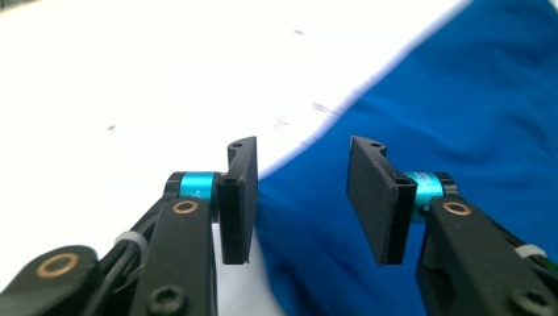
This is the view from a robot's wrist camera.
### For this image, determine the depth of point <195, 133>.
A. 192 millimeters
B. 365 millimeters
A

### For this image, determine the depth of point <128, 134>.
A. 323 millimeters
B. 192 millimeters
B

### For this image, determine the depth of point <362, 99>.
A. 414 millimeters
B. 211 millimeters
B

### For this image, determine the depth of point <119, 163>.
A. 176 millimeters
B. 1671 millimeters
C. 790 millimeters
D. 373 millimeters
A

### For this image, determine the depth of point <108, 198>.
A. 112 millimeters
B. 335 millimeters
C. 161 millimeters
D. 232 millimeters
C

### For this image, determine the depth of point <370, 80>.
A. 491 millimeters
B. 226 millimeters
C. 104 millimeters
D. 1069 millimeters
B

### does point <373, 21> exceed 100 millimeters in distance from the camera
A. No
B. Yes
B

### If you measured straight from point <370, 80> to point <373, 21> with a ruler, what would you get?
A. 99 millimeters
B. 194 millimeters
C. 382 millimeters
D. 50 millimeters
A

